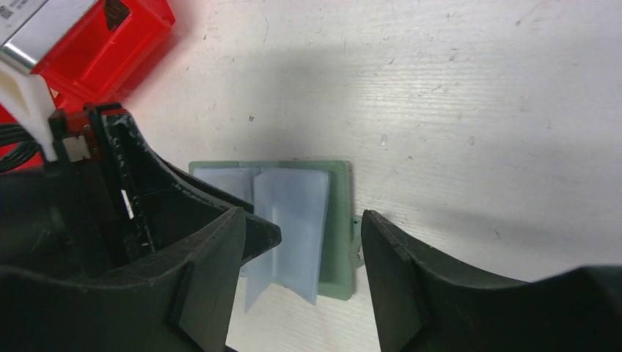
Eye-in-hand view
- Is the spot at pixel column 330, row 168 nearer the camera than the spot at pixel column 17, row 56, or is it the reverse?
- The spot at pixel column 17, row 56.
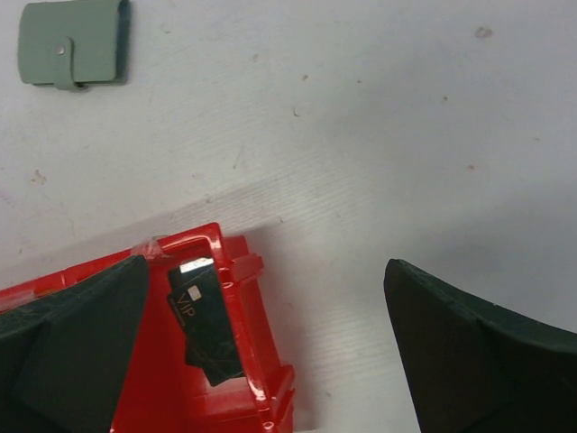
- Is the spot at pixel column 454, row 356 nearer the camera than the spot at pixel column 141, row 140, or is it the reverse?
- The spot at pixel column 454, row 356.
